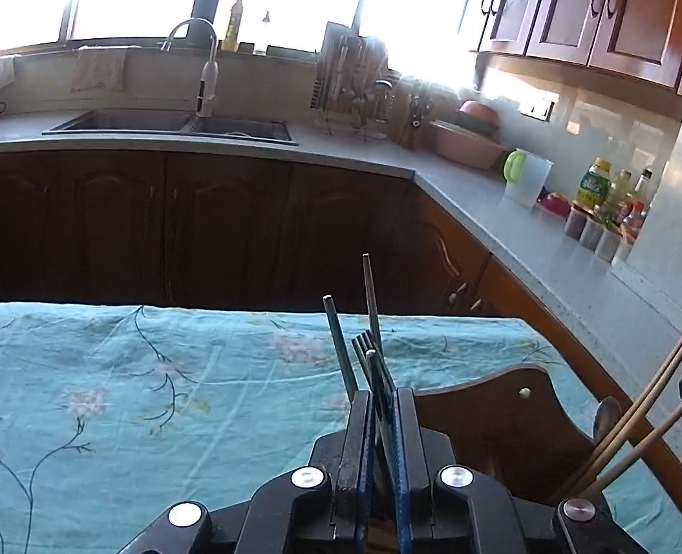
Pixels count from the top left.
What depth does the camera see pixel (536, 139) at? 137.9 cm
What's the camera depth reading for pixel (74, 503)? 22.0 cm
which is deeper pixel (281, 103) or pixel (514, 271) Pixel (281, 103)
